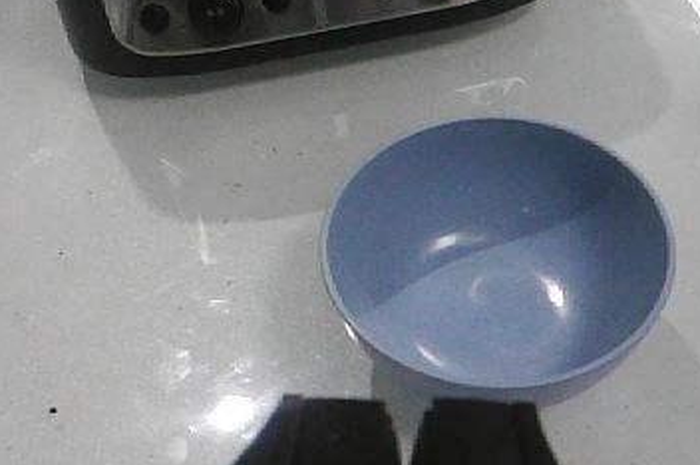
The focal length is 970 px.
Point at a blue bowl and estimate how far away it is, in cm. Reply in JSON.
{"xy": [498, 257], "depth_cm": 42.9}
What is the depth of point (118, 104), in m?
0.511
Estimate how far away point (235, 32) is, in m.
0.487
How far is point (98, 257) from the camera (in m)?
0.446
